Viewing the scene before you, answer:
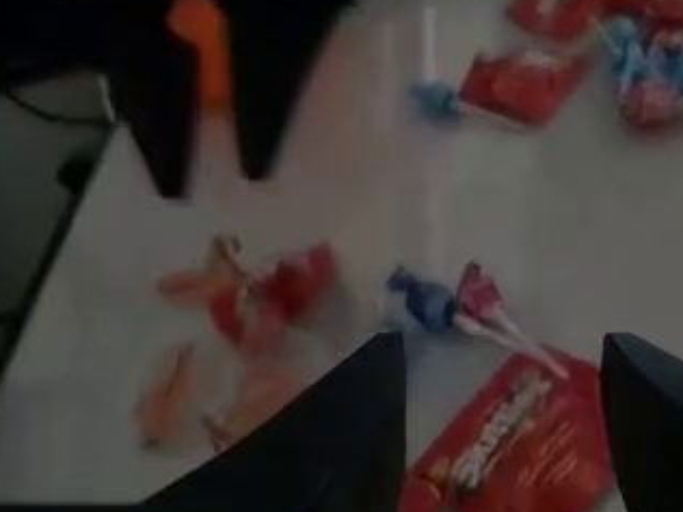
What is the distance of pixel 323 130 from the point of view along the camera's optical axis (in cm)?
49.5

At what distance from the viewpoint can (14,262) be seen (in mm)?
530

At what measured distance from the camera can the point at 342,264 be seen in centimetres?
39.9

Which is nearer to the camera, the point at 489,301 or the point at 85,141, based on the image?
the point at 489,301

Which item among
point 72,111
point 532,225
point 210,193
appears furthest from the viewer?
point 72,111

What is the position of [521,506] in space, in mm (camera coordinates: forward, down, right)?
(261, 95, 69)

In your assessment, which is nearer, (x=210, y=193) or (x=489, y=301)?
(x=489, y=301)

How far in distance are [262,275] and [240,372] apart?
0.051 meters

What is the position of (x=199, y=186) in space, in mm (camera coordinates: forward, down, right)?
(502, -48, -95)

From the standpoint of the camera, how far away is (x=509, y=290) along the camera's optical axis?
343 millimetres

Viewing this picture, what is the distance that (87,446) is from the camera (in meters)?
0.381

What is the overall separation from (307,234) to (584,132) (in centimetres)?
17.4

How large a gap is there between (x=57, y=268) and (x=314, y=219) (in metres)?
0.186

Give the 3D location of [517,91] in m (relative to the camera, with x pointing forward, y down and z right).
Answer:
(0.425, -0.102, 0.110)

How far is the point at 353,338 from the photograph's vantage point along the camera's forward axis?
361 millimetres

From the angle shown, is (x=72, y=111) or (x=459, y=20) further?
(x=72, y=111)

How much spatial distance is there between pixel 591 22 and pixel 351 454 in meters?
0.456

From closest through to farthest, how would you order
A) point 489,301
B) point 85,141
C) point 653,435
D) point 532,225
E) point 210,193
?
point 653,435 < point 489,301 < point 532,225 < point 210,193 < point 85,141

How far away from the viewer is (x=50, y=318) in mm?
466

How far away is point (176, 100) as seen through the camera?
0.862 ft

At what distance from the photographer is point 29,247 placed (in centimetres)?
53.5

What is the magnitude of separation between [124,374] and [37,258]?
0.158 meters

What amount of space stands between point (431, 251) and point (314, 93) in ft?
0.665
